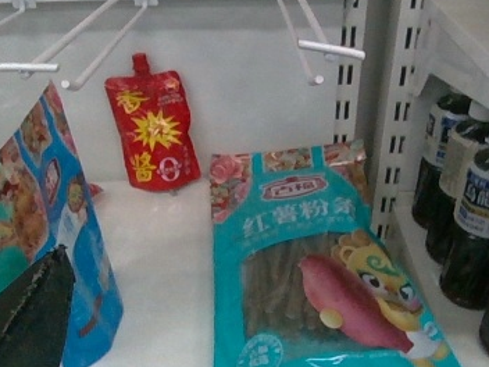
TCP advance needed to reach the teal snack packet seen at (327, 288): 29cm
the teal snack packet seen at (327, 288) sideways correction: 6cm to the right
